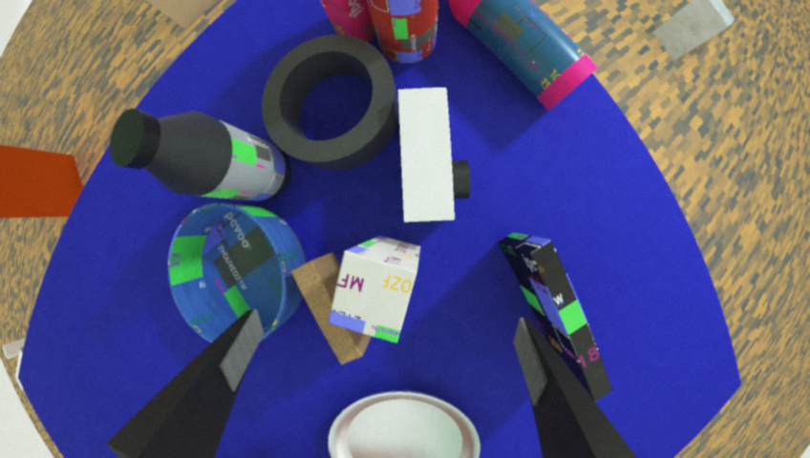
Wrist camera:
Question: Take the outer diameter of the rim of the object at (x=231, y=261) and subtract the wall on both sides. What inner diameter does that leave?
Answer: about 119 millimeters

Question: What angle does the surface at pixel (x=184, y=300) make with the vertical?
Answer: about 1°

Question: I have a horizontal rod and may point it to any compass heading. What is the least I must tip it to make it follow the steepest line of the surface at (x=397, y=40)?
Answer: about 90°

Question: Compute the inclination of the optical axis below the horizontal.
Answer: about 86°

